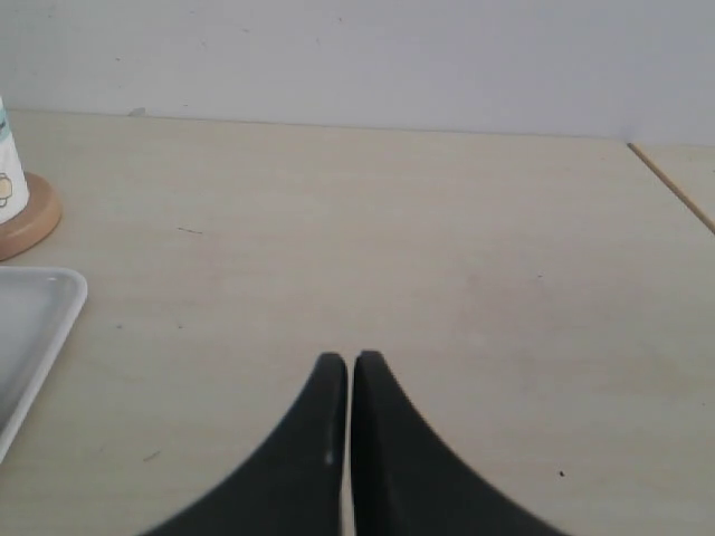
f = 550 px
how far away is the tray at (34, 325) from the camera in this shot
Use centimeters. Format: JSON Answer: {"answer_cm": 36.6}
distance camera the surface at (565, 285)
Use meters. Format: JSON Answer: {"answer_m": 0.442}
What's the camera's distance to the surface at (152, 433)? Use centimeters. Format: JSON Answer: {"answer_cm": 30.6}
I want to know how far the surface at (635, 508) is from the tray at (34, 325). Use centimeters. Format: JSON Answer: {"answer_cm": 37.4}
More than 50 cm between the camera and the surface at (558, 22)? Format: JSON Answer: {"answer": true}
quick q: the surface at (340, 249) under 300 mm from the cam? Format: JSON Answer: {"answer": false}
